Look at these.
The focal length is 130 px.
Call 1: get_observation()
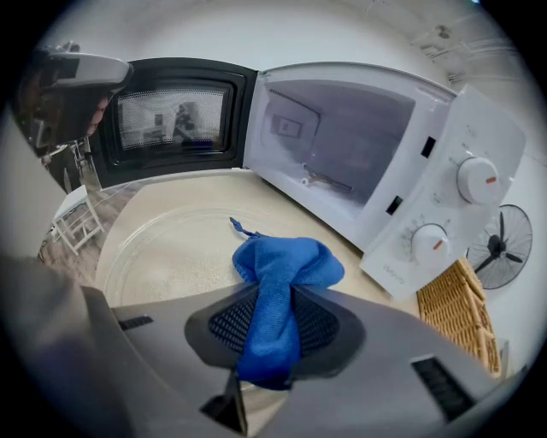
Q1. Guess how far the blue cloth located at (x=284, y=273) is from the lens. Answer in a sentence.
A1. Its depth is about 4.1 inches.

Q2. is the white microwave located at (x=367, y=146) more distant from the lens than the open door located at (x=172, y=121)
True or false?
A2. True

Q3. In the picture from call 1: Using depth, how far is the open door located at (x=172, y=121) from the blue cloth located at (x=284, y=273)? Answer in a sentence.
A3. It's about 13.1 inches.

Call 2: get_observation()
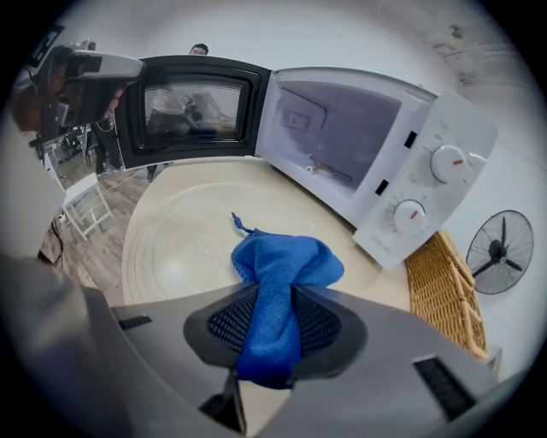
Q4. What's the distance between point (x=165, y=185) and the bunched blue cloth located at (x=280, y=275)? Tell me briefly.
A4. Just about 10.5 inches.

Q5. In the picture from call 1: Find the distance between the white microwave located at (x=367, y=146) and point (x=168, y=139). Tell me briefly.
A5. Estimated: 19.2 inches.

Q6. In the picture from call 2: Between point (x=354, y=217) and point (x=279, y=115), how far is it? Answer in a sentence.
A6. The distance is about 13.1 inches.

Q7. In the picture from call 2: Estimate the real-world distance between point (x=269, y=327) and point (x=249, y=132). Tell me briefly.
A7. roughly 15.4 inches

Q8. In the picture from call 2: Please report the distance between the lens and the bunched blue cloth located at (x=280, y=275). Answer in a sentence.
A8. The depth is 4.0 inches.

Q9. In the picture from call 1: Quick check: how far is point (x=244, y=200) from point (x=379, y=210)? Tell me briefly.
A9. Close to 8.6 inches.

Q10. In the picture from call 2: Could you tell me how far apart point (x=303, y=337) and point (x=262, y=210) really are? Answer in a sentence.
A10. It's about 7.0 inches.

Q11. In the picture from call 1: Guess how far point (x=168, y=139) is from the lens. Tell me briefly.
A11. Approximately 7.7 inches.

